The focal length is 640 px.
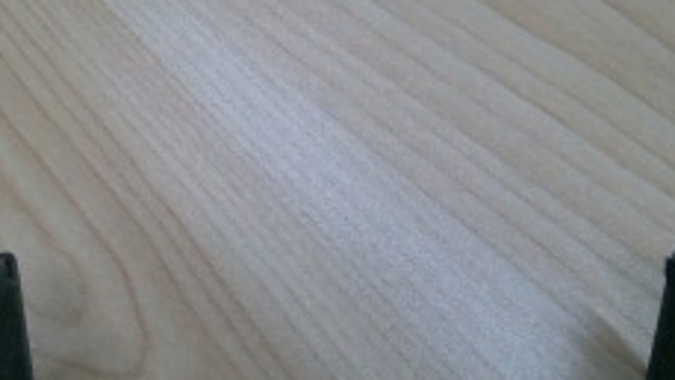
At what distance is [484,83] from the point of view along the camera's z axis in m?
0.126

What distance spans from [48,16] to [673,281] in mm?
119

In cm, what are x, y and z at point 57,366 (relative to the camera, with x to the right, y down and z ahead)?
(-4.2, 2.7, 9.2)

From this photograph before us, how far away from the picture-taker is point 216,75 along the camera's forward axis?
12.2 cm

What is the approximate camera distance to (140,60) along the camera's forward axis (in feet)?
0.402

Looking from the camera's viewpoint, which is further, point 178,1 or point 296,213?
point 178,1

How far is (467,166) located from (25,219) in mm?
77

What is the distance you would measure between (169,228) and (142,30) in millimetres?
45

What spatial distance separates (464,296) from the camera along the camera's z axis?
10.3 centimetres

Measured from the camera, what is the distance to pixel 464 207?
0.366 feet

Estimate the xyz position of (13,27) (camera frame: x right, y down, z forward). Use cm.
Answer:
(-6.5, -3.3, 12.4)

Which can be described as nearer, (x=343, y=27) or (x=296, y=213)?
(x=296, y=213)

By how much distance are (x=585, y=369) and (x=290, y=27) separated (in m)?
0.082

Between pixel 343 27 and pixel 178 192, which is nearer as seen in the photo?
pixel 178 192

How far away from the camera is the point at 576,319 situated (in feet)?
0.338

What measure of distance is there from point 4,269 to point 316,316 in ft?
0.153

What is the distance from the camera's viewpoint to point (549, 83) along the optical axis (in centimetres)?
12.7

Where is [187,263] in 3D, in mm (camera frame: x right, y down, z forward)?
(-25, 12, 102)

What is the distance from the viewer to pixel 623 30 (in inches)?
5.32

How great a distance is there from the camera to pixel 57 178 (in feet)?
0.354
